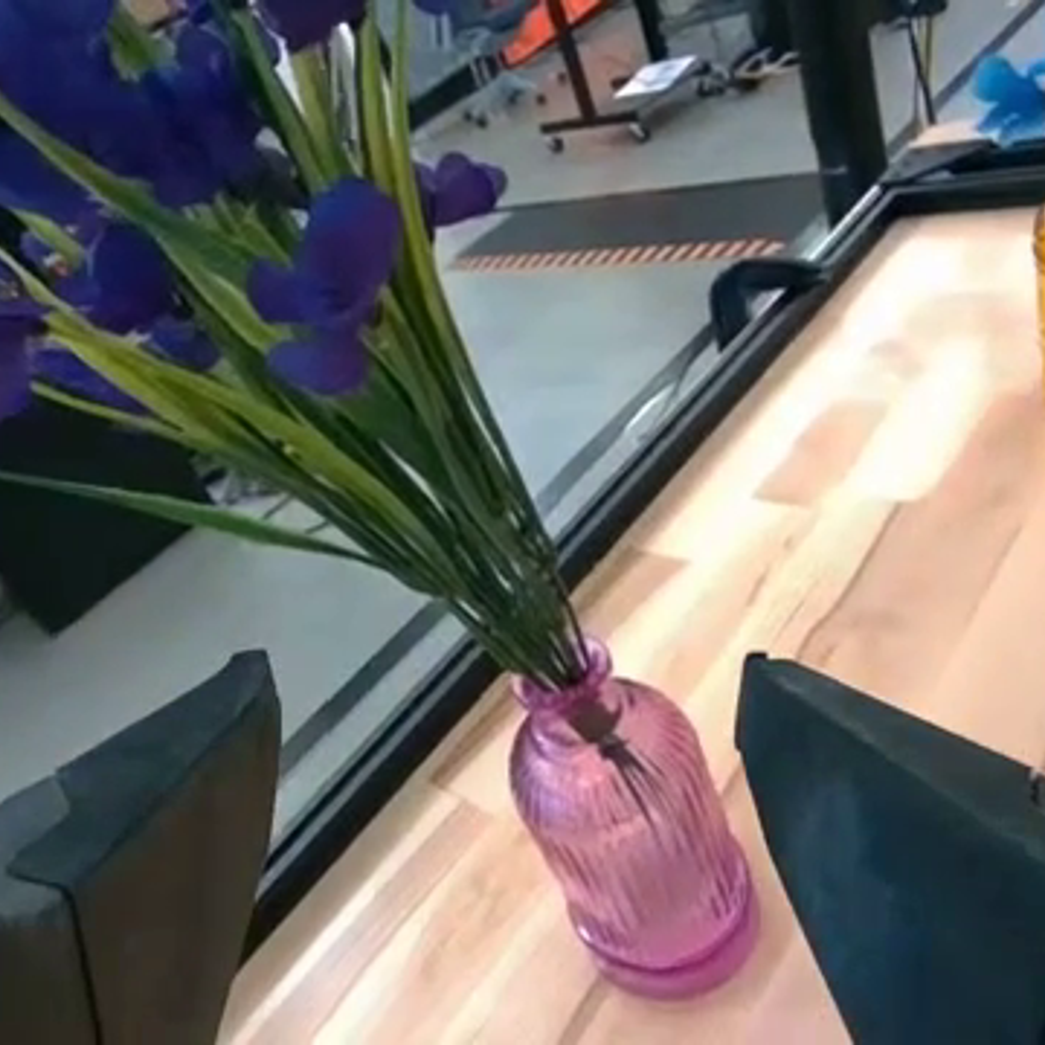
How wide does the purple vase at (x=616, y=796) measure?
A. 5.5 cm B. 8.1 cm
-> A
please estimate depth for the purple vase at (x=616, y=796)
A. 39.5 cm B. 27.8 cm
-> B
